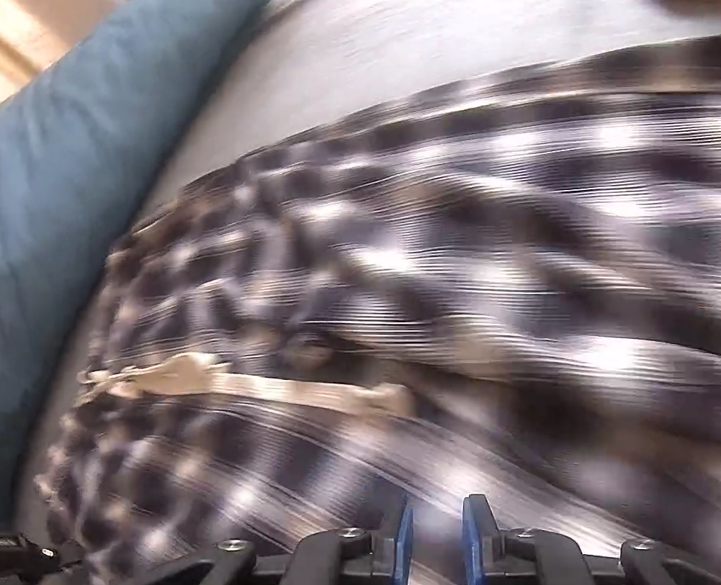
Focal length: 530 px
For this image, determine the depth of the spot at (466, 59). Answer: 36.9 cm from the camera.
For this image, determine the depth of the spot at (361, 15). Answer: 53.7 cm from the camera.
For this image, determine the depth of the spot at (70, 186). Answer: 54.6 cm from the camera.
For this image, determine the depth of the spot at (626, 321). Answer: 20.6 cm from the camera.
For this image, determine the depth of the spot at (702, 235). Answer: 20.1 cm from the camera.
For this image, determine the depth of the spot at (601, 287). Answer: 22.0 cm from the camera.
